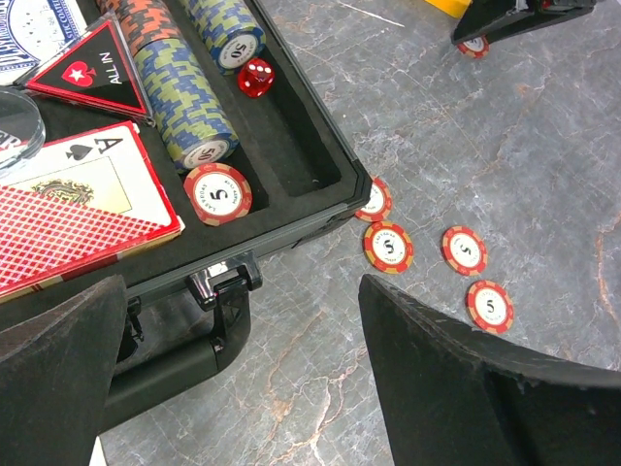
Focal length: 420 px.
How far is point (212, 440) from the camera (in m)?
0.234
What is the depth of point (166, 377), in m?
0.222
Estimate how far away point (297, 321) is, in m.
0.270
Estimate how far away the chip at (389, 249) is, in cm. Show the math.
Actual size ≈ 3.9 cm
Opposite edges: (376, 223), (401, 272)
Size in pixels = √((401 - 376)² + (272 - 223)²) = 55 px
Depth = focal length × actual size / size in pixels = 420 × 3.9 / 55 = 29.8 cm
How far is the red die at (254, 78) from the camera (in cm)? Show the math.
Actual size ≈ 2.3 cm
Opposite edges: (242, 91), (268, 65)
Size in pixels = √((268 - 242)² + (91 - 65)²) = 37 px
Depth = focal length × actual size / size in pixels = 420 × 2.3 / 37 = 26.1 cm
